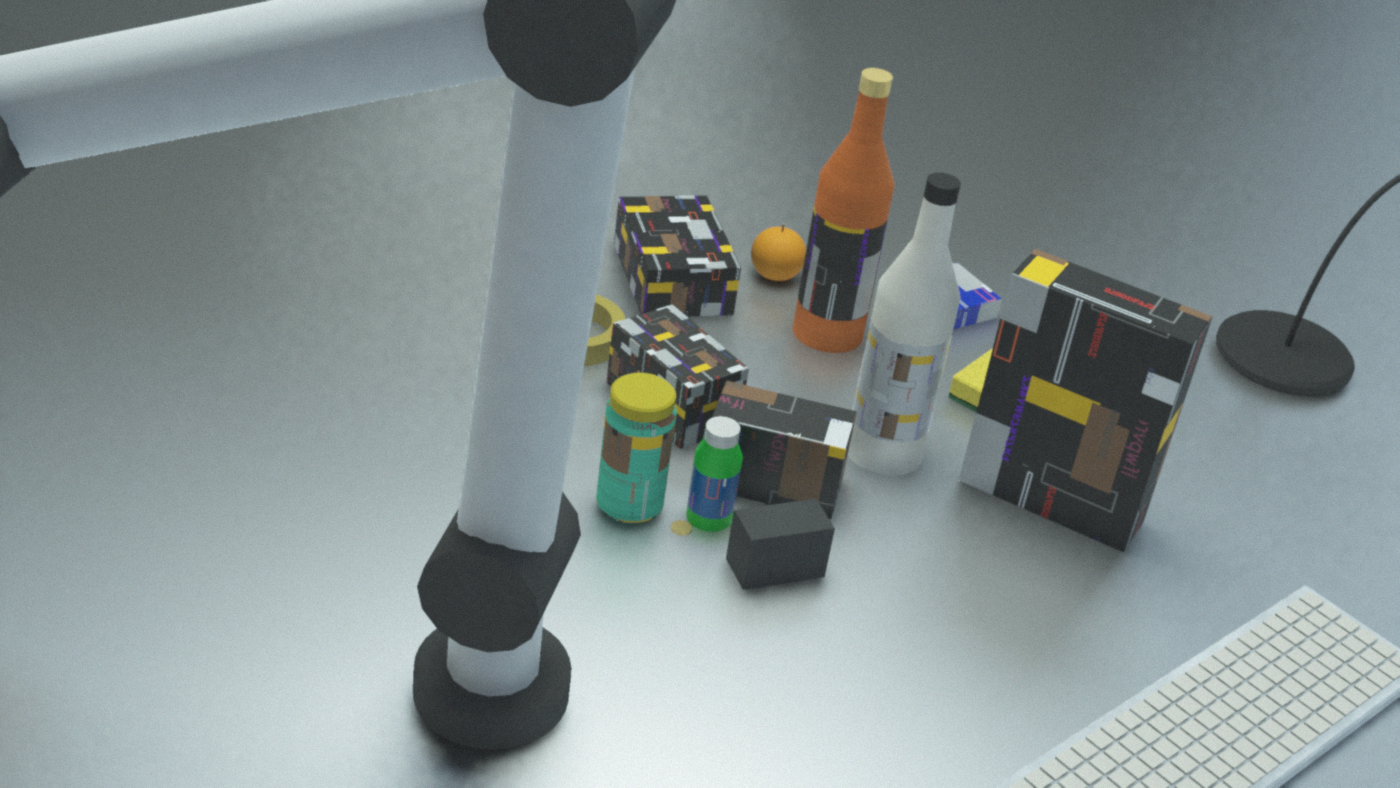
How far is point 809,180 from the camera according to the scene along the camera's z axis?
2.208 metres

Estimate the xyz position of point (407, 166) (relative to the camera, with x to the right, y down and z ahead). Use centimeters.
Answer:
(-34.0, -26.4, 211.9)

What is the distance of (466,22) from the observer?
1076 mm

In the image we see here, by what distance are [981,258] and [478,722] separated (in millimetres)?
965

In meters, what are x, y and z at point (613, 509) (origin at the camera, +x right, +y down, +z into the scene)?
(-0.077, 0.103, 1.629)

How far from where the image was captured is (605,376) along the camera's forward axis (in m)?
1.823

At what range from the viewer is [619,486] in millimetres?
1613

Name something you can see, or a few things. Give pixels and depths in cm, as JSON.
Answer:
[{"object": "coin", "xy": [681, 527], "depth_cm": 164.2}, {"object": "box", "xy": [678, 363], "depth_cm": 172.9}]

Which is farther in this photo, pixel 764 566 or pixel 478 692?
pixel 764 566

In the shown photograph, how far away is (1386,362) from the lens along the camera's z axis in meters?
2.024

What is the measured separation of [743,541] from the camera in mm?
1571

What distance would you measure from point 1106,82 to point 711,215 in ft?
2.696

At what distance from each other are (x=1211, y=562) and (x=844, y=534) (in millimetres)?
346

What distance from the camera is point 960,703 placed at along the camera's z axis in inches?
59.22

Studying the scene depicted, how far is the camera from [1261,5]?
112.22 inches

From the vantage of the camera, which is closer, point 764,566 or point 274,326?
point 764,566

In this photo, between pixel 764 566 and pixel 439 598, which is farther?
pixel 764 566

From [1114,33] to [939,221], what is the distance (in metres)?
1.213
